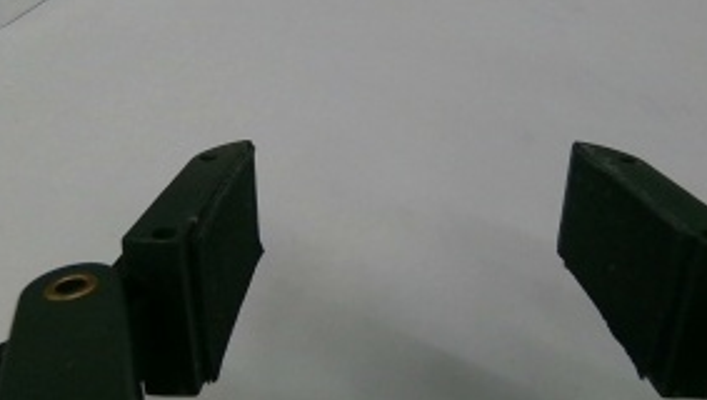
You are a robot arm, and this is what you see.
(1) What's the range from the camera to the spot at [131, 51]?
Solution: 7.9 in
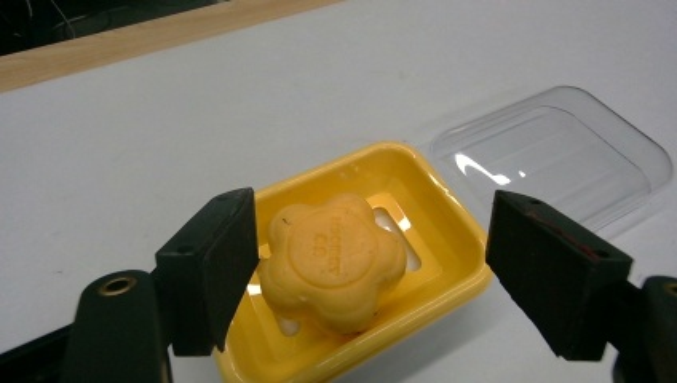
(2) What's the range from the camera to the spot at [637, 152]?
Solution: 9.3 in
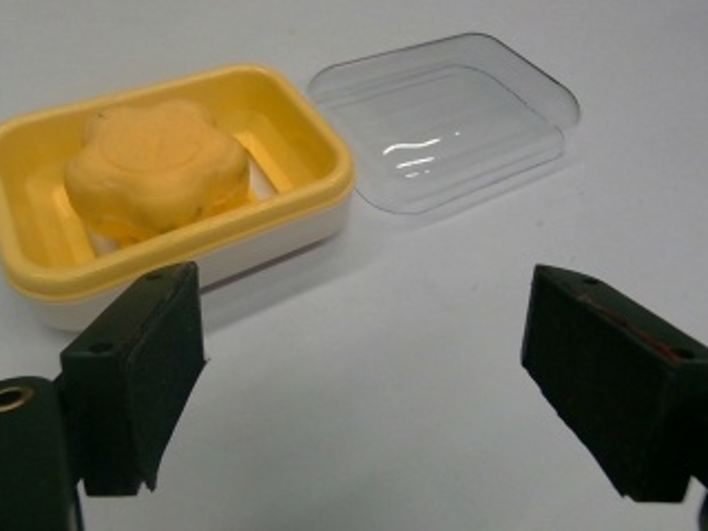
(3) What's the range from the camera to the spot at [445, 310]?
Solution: 7.7 in
